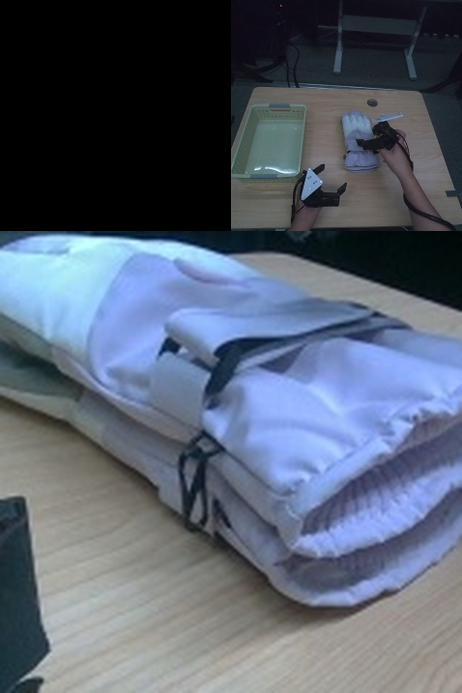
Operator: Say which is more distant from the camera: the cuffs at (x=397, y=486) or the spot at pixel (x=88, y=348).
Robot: the spot at pixel (x=88, y=348)
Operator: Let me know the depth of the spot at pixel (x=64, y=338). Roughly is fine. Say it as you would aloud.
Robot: twenty-three centimetres
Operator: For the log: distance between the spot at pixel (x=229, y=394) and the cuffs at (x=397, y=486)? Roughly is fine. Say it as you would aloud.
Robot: six centimetres
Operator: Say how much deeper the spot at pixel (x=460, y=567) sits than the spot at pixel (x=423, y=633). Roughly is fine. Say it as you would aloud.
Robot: three centimetres
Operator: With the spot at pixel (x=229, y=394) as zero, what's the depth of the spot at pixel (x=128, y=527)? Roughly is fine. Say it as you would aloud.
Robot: four centimetres
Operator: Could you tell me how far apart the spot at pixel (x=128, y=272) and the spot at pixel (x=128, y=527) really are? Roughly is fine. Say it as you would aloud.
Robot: nine centimetres
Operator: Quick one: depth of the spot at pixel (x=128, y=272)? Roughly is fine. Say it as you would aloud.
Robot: twenty-three centimetres
